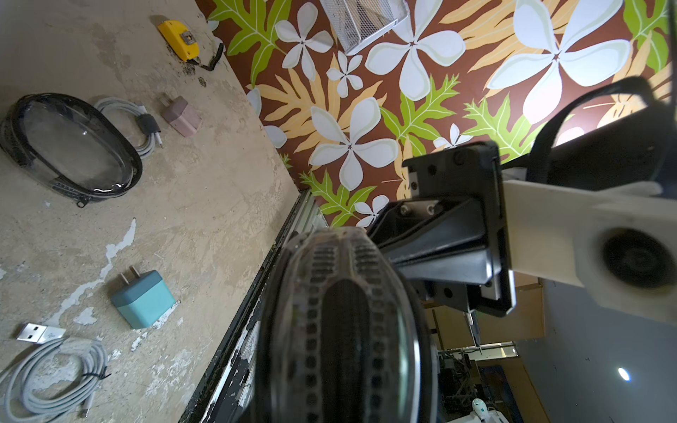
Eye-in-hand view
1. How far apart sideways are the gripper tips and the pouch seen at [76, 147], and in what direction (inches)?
11.4 in left
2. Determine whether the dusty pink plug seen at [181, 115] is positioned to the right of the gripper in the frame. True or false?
false
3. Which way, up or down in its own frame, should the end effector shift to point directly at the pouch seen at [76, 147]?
up
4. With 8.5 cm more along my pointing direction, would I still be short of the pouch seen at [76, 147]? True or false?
true
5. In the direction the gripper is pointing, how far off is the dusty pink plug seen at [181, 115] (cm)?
approximately 33.2 cm
